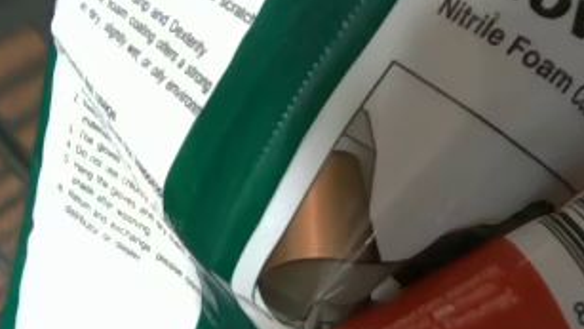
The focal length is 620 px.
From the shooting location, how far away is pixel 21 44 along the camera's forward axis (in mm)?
214

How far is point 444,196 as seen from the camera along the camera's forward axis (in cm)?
8.3

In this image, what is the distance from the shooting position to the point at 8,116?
0.774 feet

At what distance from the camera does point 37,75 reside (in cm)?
22.9

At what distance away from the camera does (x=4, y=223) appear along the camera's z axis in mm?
284

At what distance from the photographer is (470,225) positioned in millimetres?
83

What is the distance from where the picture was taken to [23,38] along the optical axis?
213 mm
